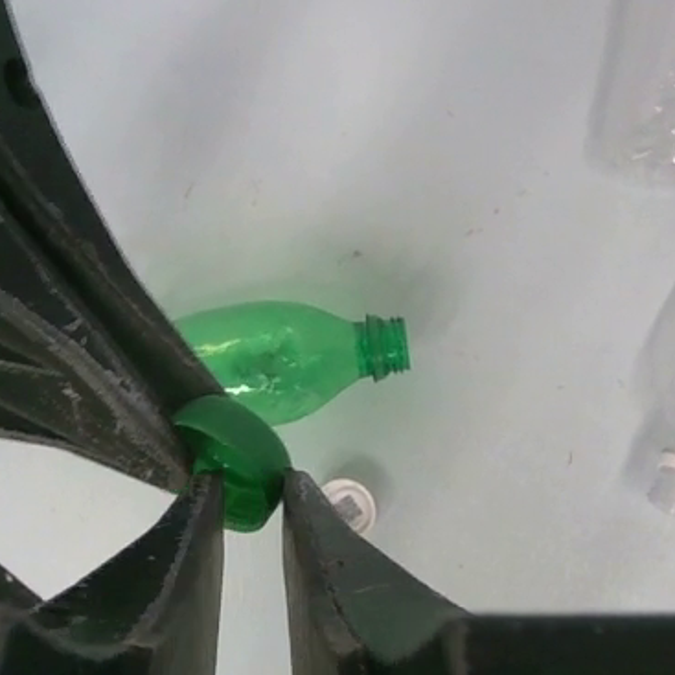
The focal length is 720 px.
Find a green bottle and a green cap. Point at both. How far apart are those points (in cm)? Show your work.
Green bottle: pixel (282, 359), depth ~ 32.8 cm
Green cap: pixel (230, 438), depth ~ 14.4 cm
Difference in the image plane ~ 3.2 cm
Depth difference = 32.8 - 14.4 = 18.4 cm
Distance = sqrt(difference in the image plane**2 + depth difference**2) = sqrt(3.2**2 + 18.4**2) = 18.7 cm
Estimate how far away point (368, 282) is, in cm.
36.8
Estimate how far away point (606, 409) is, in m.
0.328
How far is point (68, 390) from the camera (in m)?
0.143
